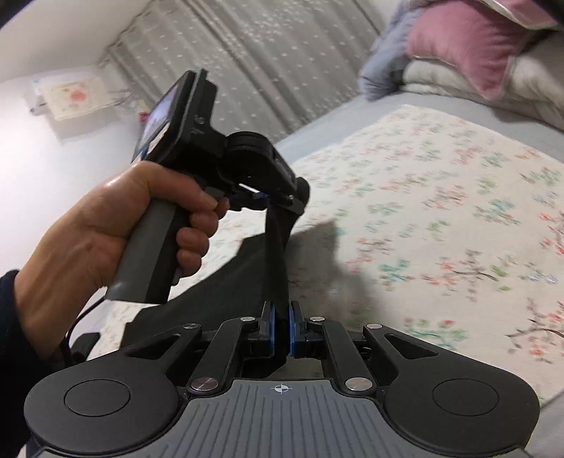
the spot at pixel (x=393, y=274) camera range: 0.22 m.
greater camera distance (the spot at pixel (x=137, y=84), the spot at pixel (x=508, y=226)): The spot at pixel (x=137, y=84).
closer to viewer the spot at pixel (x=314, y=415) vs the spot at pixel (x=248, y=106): The spot at pixel (x=314, y=415).
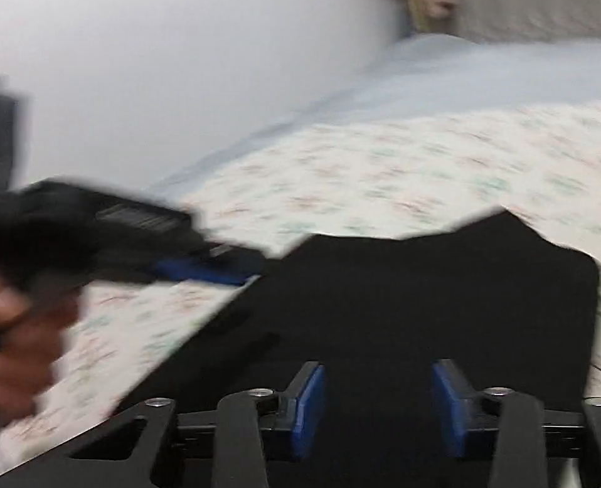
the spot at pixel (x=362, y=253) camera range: 0.40 m.
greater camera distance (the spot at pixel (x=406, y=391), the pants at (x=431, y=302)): The pants at (x=431, y=302).
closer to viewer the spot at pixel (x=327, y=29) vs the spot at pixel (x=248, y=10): The spot at pixel (x=248, y=10).
